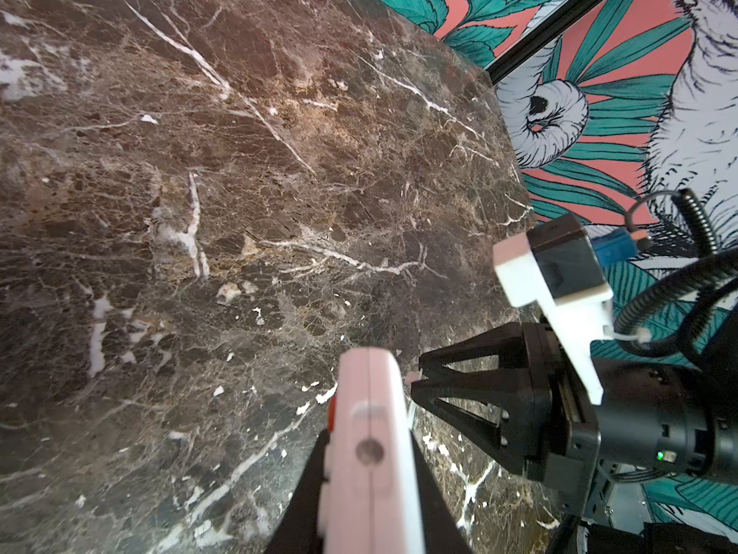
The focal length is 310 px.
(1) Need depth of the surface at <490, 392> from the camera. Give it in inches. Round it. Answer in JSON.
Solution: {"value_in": 8}
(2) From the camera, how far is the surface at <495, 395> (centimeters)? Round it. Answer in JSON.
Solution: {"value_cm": 19}
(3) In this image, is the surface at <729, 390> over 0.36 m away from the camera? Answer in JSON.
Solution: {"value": false}
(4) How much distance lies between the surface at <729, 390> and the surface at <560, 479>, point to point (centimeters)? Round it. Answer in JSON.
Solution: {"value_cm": 9}
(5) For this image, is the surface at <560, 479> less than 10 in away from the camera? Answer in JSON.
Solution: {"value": true}
